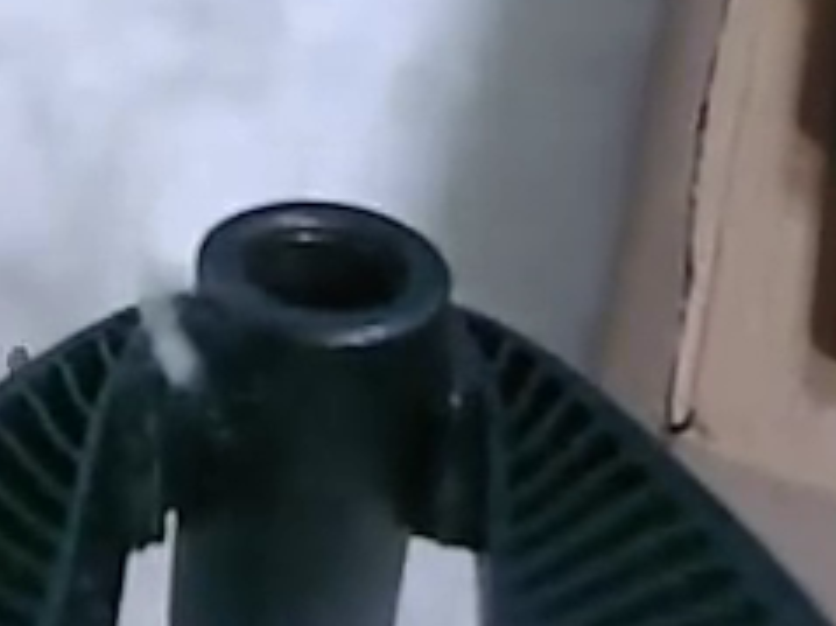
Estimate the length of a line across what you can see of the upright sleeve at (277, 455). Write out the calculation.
True size ~ 2.1 cm
Opposite edges: (169, 453), (442, 459)
Apparent size = sqrt((442 - 169)**2 + (459 - 453)**2) = 273 px
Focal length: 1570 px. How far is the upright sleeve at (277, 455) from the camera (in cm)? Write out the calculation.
Depth = focal length * true size / apparent size = 1570 * 2.1 / 273 = 12.1 cm
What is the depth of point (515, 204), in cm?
20.9
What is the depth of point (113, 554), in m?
0.11
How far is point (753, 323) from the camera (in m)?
0.20
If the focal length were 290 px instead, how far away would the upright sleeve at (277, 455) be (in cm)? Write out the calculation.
Depth = focal length * true size / apparent size = 290 * 2.1 / 273 = 2.2 cm
